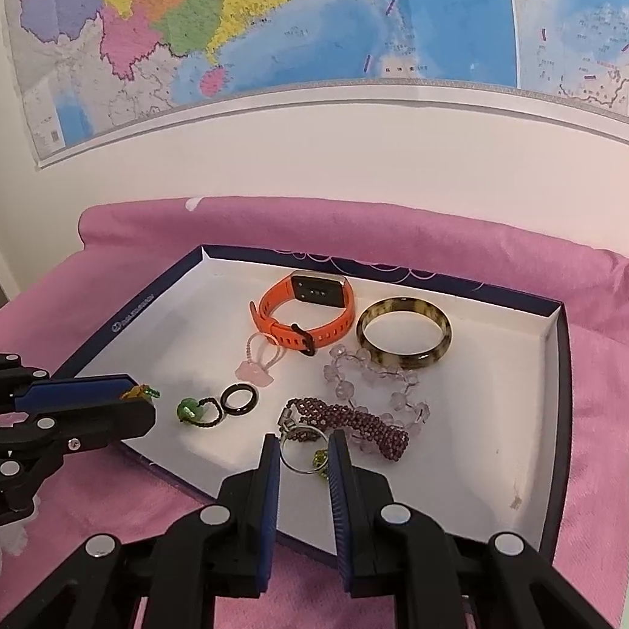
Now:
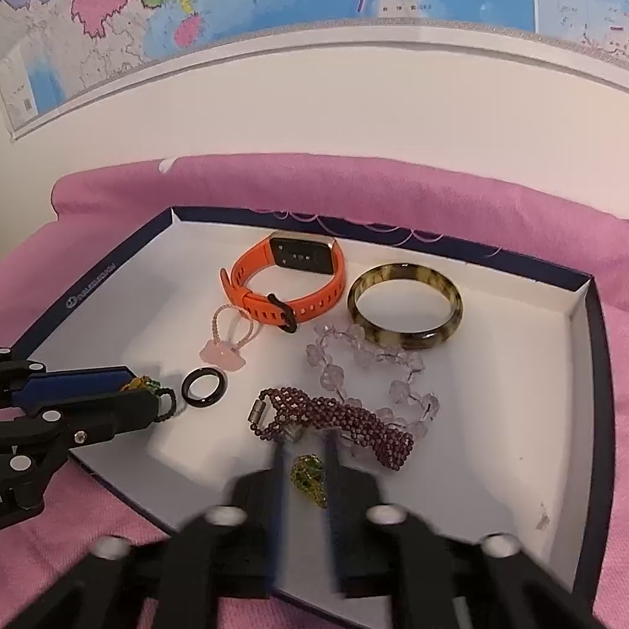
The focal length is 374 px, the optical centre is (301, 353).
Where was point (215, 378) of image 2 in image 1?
[248, 392]
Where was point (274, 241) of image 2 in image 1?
[294, 279]
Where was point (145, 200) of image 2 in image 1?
[174, 235]
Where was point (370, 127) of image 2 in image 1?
[375, 176]
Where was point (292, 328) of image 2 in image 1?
[311, 352]
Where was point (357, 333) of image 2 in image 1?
[365, 356]
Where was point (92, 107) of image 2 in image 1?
[120, 144]
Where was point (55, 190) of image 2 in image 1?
[82, 220]
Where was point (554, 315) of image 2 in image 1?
[529, 337]
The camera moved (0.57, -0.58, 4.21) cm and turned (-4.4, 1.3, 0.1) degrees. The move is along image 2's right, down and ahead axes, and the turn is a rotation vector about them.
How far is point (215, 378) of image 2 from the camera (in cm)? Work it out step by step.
Same point in image 1: (248, 392)
Lens distortion: small
With the camera's turn undone = (248, 392) rotated by (4.4, -1.3, -0.1) degrees = (240, 363)
Shift in x = 240 - 215 = 25 px
Pixels from centre = 240 - 301 = -61 px
Depth = (focal length * move right - pixels from centre * move ahead) / shift = (374 * 0.57 - (-61) * 4.21) / 25 = (213.18 - (-256.81)) / 25 = 469.99 / 25 = 18.8 cm
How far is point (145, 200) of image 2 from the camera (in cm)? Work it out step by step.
Same point in image 1: (174, 235)
Lens distortion: too large to triangulate
Estimated depth ~ 36.2 cm
